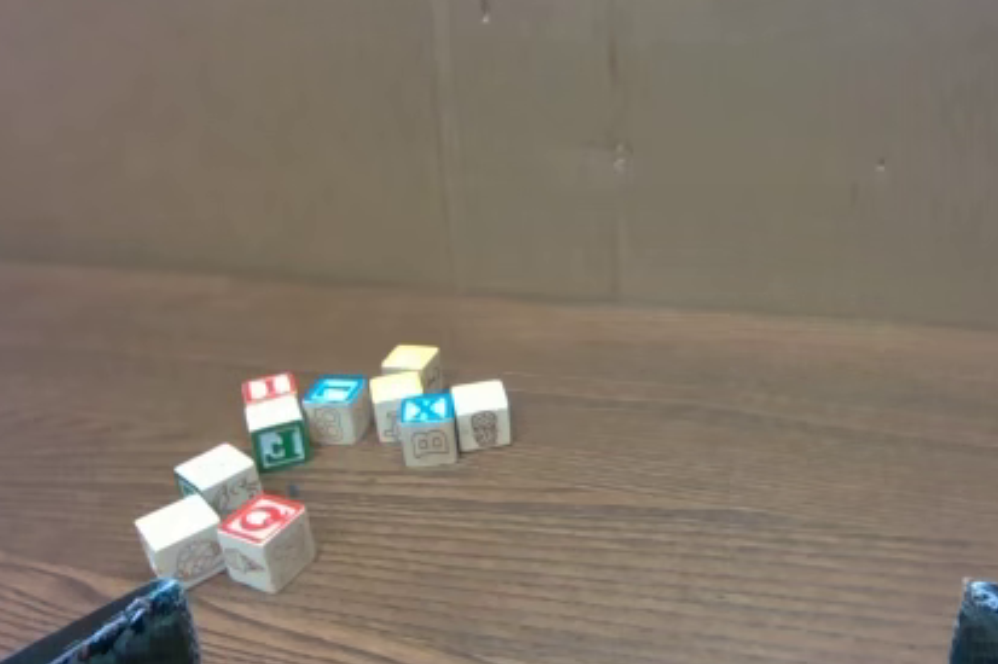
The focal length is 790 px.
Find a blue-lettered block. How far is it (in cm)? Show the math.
Position in the image: (426, 423)
Opposite edges: (423, 394), (431, 464)
Size in pixels = √((431 − 423)² + (464 − 394)²) = 70 px
Actual size ≈ 4.0 cm
Distance from the camera = focal length × actual size ÷ size in pixels = 790 × 4.0 ÷ 70 = 45.1 cm
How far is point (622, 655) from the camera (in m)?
0.32
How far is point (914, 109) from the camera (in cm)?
52.9
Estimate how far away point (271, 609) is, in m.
0.35
